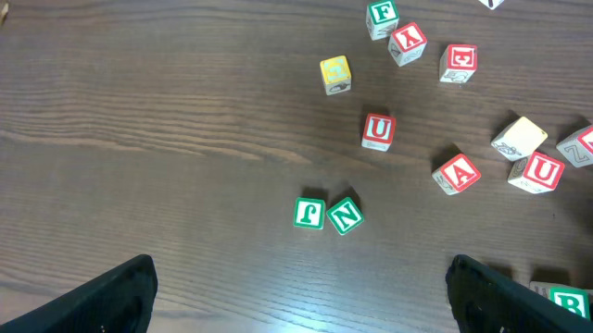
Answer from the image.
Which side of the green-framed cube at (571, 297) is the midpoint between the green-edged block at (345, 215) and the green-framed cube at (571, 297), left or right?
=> Left
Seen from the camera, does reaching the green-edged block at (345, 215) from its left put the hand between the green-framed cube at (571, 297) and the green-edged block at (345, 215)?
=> No
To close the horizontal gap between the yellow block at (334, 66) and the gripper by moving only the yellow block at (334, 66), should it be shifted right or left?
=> Left
